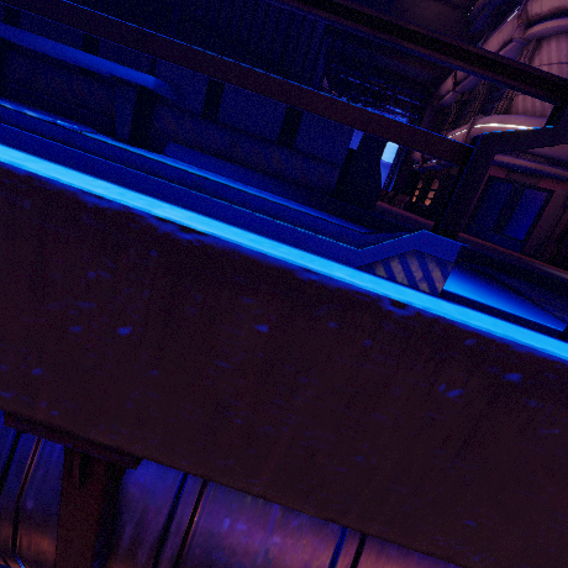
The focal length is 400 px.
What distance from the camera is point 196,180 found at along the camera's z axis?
1058 millimetres

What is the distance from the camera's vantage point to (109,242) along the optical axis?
93 cm

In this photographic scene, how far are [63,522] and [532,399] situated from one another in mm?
1564

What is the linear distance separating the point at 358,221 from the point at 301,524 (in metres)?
3.43

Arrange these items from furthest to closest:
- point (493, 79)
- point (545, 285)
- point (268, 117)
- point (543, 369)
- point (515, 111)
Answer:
point (515, 111) > point (268, 117) > point (545, 285) > point (493, 79) > point (543, 369)

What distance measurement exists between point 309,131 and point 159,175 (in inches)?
169

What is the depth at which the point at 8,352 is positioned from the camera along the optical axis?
3.41ft

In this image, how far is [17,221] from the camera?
0.95 metres

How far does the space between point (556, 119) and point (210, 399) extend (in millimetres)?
1062

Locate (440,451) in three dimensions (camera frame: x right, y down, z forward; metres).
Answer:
(0.39, 0.42, 0.94)

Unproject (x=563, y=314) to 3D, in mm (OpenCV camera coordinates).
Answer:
(1875, 210, 2577)

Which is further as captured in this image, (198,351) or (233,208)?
(233,208)

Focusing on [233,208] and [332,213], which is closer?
[233,208]

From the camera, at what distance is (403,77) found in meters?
33.5

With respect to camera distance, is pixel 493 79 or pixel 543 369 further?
pixel 493 79

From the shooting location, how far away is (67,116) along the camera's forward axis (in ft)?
15.2

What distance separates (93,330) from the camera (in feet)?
3.25

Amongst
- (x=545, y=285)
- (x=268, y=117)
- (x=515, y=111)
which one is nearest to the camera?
(x=545, y=285)

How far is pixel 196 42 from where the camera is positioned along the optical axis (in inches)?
260

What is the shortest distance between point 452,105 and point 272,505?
1196 inches

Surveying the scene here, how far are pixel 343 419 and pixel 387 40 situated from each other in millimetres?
882

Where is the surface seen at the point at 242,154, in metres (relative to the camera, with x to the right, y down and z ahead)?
(-0.50, -1.57, 5.13)

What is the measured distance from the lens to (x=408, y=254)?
1.03 meters
